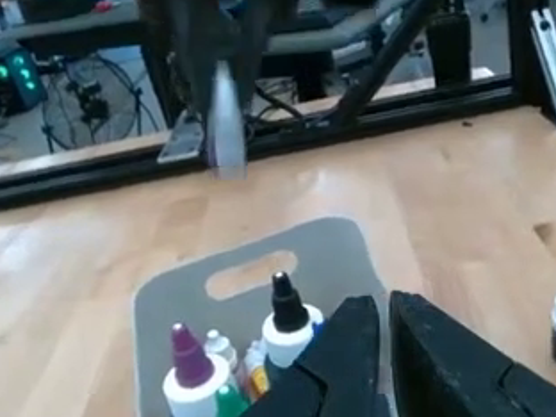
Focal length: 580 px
Find the distance between the spot at pixel (54, 40) and the camera. Use cm. Tell me briefly.
Approximately 123.3 cm.
Find the depth of the spot at pixel (143, 186). Use cm. Tell me briefly.
The camera is 72.4 cm from the spot at pixel (143, 186).
How much distance separates the camera from the spot at pixel (519, 355), in cm? Tell me briefly.
Somewhere near 34.7 cm.
What depth would a depth sensor at the camera report for the spot at pixel (188, 68), in cm? Tell me briefly.
It's roughly 28.4 cm from the lens.
please estimate depth for the spot at pixel (487, 227)
Use cm. Tell me briefly.
Roughly 47.6 cm.
Kindly provide the distance between the spot at pixel (54, 40) and the spot at pixel (435, 385). Use cm. Tell me briefly.
My estimate is 130.8 cm.
Give the depth of the spot at pixel (287, 109) relative to the camera. Use cm. Tell me briefly.
About 74.4 cm.
